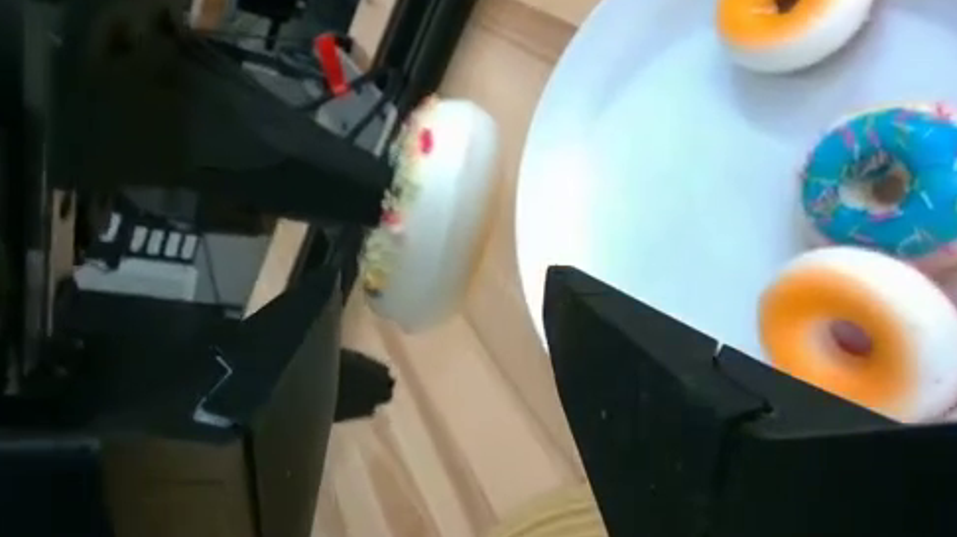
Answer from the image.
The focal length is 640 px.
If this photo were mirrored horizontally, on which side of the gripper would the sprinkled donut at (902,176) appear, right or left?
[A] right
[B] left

B

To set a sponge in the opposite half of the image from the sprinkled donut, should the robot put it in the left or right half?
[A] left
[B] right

A

